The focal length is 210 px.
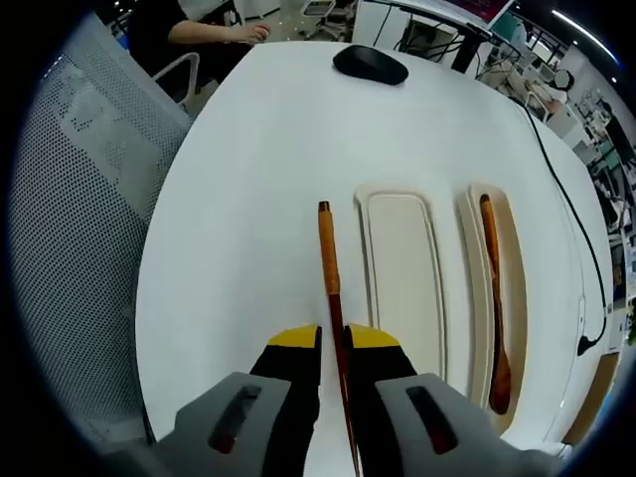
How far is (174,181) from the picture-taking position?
0.151m

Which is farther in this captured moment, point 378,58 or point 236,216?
point 378,58

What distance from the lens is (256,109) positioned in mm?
183

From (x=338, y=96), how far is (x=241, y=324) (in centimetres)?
22.9

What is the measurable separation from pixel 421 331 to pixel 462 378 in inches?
2.45

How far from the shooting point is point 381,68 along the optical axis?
0.649 ft

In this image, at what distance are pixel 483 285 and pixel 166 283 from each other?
9.59 inches

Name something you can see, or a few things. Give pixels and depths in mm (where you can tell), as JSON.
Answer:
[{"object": "white table", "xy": [248, 149], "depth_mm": 164}, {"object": "wooden spoon", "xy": [501, 386]}, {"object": "empty case tray", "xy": [402, 268], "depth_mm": 136}, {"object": "wooden chopstick", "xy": [329, 268], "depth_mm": 132}]

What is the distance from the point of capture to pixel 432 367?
0.113 meters

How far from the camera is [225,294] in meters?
0.124

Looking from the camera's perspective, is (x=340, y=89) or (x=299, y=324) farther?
(x=340, y=89)

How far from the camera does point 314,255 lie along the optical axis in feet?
0.448

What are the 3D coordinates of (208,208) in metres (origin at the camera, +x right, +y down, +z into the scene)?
(-0.094, -0.019, 0.144)

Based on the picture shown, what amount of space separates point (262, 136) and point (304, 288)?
13.6 cm

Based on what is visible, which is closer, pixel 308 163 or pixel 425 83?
pixel 308 163

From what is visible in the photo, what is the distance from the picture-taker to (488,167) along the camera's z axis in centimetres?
17.7

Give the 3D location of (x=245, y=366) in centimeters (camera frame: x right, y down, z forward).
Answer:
(-5.4, 8.7, 10.9)

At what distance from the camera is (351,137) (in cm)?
17.2
